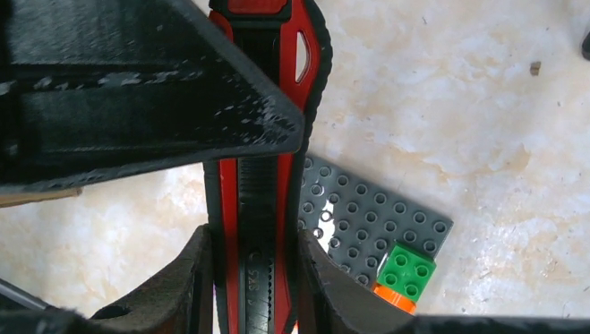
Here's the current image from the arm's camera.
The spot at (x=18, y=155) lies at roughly 8.2 centimeters from the camera.
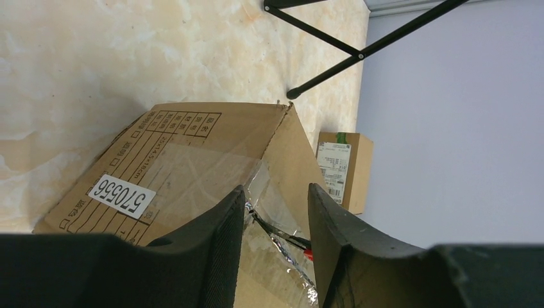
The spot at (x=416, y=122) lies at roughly 80.8 centimeters from the camera.
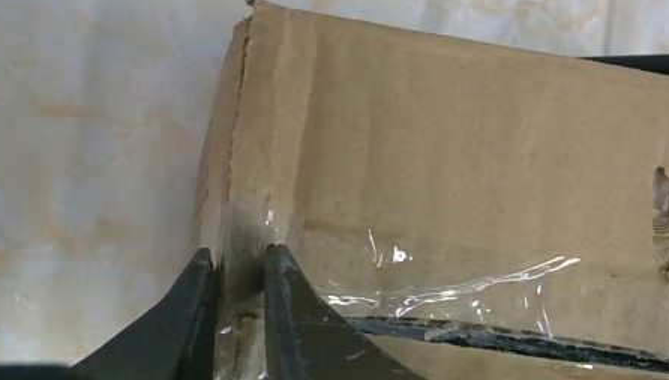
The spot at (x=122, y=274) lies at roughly 29.5 centimeters from the camera.
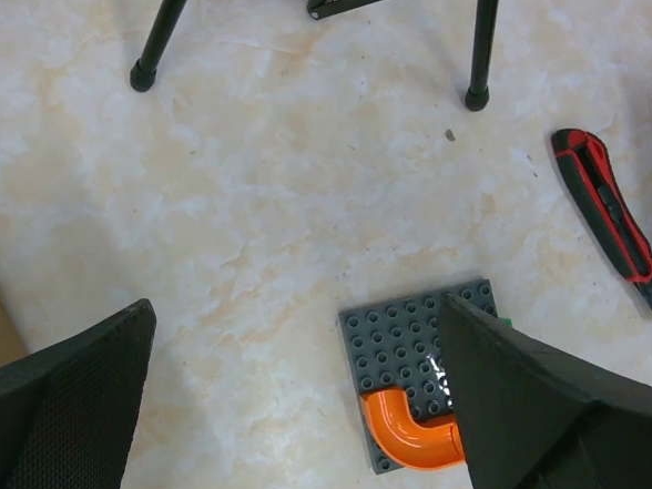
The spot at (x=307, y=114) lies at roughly 39.5 centimeters from the camera.
